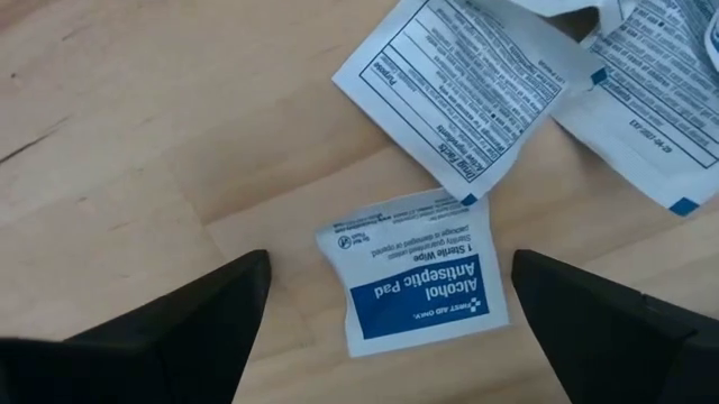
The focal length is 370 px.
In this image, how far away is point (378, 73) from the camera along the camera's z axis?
0.286 feet

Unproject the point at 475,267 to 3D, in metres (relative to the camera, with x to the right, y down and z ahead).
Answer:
(0.032, 0.017, 0.103)

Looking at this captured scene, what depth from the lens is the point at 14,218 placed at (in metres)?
0.099

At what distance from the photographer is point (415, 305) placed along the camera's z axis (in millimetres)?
106

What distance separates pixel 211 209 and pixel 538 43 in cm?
9.1

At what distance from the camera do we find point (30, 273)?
0.105 metres

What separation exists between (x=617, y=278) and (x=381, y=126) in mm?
84

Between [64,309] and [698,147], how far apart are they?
0.174 m

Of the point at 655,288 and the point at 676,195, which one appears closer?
the point at 676,195

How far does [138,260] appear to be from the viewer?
0.104 meters

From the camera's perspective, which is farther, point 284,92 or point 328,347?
point 328,347

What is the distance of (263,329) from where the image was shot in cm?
11.1

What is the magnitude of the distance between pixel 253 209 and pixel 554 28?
0.085m

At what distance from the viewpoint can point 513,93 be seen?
0.085m

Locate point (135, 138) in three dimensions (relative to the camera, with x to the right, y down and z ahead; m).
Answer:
(-0.059, -0.017, 0.093)

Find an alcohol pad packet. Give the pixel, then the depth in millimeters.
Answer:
(412, 273), 103 millimeters

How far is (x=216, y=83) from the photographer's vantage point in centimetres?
8.9

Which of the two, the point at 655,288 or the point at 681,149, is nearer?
the point at 681,149
